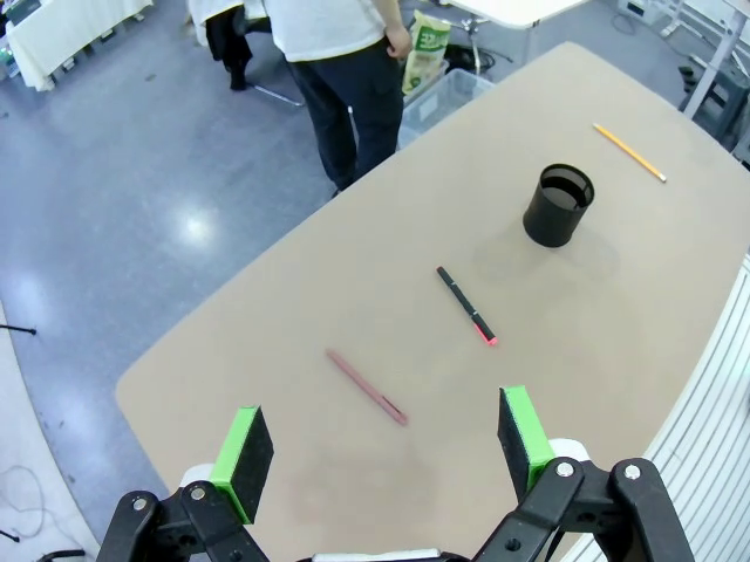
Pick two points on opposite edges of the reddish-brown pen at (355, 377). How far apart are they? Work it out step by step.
Physical size ≈ 14.0 cm
Endpoints: (327, 351), (406, 423)
Apparent size = √((406 − 327)² + (423 − 351)²) = 107 px
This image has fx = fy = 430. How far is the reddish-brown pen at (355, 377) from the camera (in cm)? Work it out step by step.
Depth = focal length × physical size / apparent size = 430 × 14.0 / 107 = 56.3 cm
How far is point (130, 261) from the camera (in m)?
1.76
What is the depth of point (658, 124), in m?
0.72
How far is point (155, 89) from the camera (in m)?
2.31
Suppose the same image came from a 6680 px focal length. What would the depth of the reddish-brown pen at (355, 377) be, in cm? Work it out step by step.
Depth = focal length × physical size / apparent size = 6680 × 14.0 / 107 = 874.0 cm
